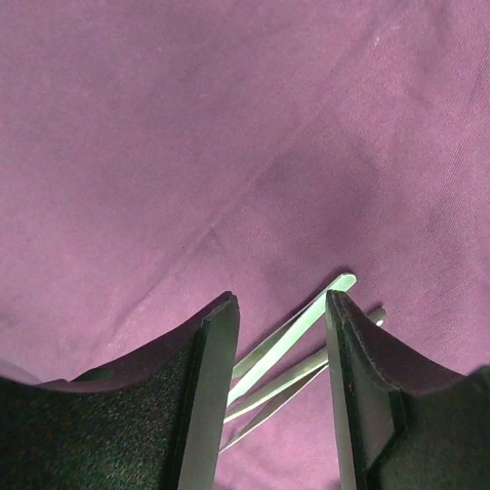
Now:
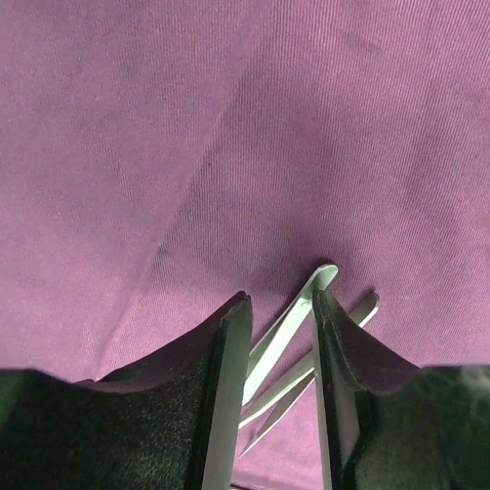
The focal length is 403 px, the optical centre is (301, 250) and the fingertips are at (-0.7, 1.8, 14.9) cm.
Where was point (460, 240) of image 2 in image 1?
[463, 272]
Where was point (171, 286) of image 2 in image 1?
[207, 268]
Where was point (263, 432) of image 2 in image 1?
[244, 433]
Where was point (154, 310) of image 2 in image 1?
[183, 288]
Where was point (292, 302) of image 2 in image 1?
[310, 302]
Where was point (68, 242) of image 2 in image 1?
[129, 209]
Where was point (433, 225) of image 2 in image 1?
[443, 255]
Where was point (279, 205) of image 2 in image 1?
[322, 212]
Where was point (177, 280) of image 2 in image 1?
[215, 263]
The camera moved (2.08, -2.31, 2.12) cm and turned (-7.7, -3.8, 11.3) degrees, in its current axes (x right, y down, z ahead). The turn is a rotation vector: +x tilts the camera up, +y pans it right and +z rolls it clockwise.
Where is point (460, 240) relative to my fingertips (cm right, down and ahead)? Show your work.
In image 1: (463, 272)
Lens distortion: small
Without the rotation = (463, 272) rotated by (7.7, 3.8, -11.3) degrees = (492, 182)
Parallax in y = 182 - 240 = -58 px
Pixels from centre = 182 - 250 = -68 px
Depth = (focal length * move down - pixels from centre * move ahead) / parallax = (403 * (-2.31) - (-68) * 2.12) / (-58) = (-930.93 - (-144.16)) / (-58) = -786.77 / (-58) = 13.6 cm
Right of the camera = (x - centre x) * depth / focal length = (460 - 301) * 13.6 / 403 = 5.4 cm
Down from the camera = (y - centre y) * depth / focal length = (240 - 250) * 13.6 / 403 = -0.3 cm
Offset = (right, down, depth) - fingertips = (5.4, -0.3, 13.6) - (-0.7, 1.8, 14.9) = (6.1, -2.1, -1.3) cm
Would closing now pinch that exact spot? no
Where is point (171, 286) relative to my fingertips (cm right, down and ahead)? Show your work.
In image 1: (207, 268)
Lens distortion: small
Without the rotation = (207, 268) rotated by (7.7, 3.8, -11.3) degrees = (235, 229)
Parallax in x = 235 - 171 = 64 px
Pixels from centre = 235 - 301 = -66 px
Depth = (focal length * move right - pixels from centre * move ahead) / parallax = (403 * 2.08 - (-66) * 2.12) / 64 = (838.24 - (-139.92)) / 64 = 978.16 / 64 = 15.3 cm
Right of the camera = (x - centre x) * depth / focal length = (171 - 301) * 15.3 / 403 = -4.9 cm
Down from the camera = (y - centre y) * depth / focal length = (286 - 250) * 15.3 / 403 = 1.4 cm
Offset = (right, down, depth) - fingertips = (-4.9, 1.4, 15.3) - (-0.7, 1.8, 14.9) = (-4.2, -0.4, 0.4) cm
Would closing now pinch that exact spot? maybe
